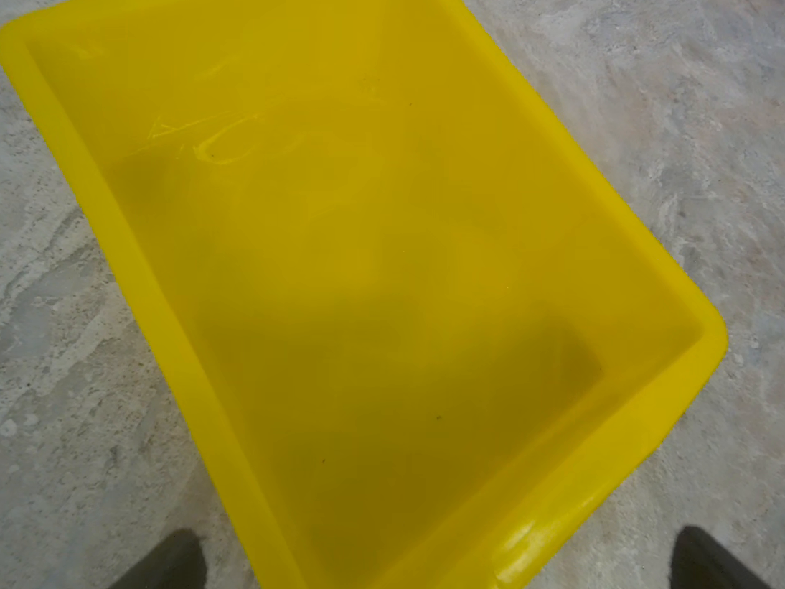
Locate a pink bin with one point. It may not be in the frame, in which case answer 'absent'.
absent
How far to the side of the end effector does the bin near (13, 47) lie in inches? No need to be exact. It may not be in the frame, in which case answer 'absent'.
left 6
